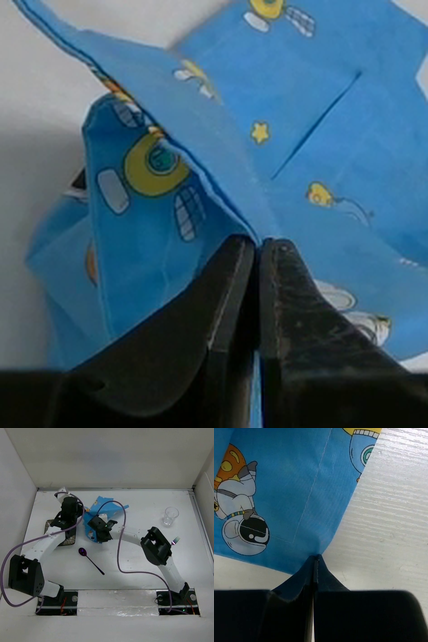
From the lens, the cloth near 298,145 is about 392 mm away.
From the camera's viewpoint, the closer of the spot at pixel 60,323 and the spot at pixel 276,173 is the spot at pixel 60,323.
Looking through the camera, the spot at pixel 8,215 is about 327 mm away.
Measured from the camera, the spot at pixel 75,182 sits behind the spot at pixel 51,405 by 298 mm.
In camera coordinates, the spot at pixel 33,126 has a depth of 337 mm.
